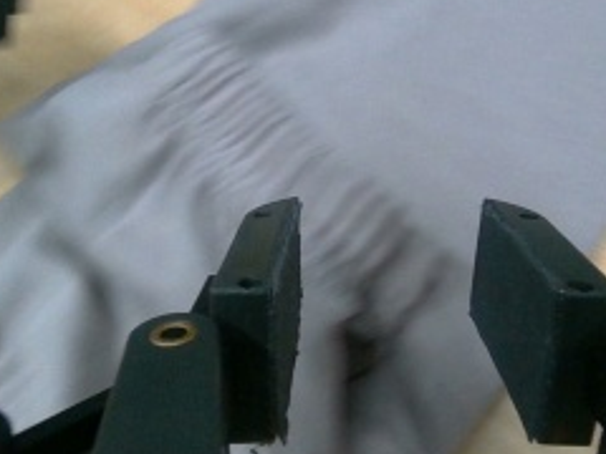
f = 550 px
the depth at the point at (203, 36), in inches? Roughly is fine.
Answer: approximately 10 in
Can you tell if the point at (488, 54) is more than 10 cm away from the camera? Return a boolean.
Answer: true
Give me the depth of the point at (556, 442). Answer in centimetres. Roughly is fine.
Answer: approximately 7 cm
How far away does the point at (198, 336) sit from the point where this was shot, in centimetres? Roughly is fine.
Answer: approximately 7 cm
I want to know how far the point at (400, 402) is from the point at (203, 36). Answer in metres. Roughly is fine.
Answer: approximately 0.19 m
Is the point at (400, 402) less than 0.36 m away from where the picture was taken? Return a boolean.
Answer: true
